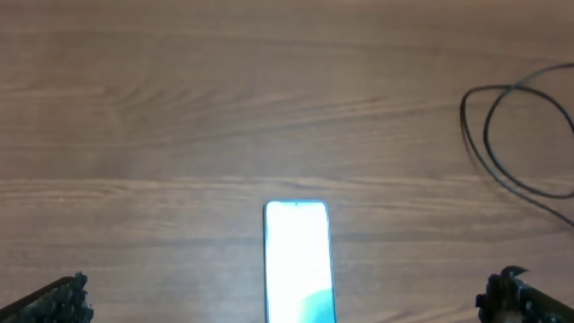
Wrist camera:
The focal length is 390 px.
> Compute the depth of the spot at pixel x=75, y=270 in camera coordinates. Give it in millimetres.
395 millimetres
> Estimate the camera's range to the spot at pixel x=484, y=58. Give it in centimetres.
63.1 centimetres
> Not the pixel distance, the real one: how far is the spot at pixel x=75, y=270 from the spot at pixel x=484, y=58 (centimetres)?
64.9 centimetres
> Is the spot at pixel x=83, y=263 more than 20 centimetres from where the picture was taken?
Yes
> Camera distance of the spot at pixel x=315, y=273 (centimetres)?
43.9 centimetres
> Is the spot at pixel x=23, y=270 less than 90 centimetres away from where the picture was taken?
Yes
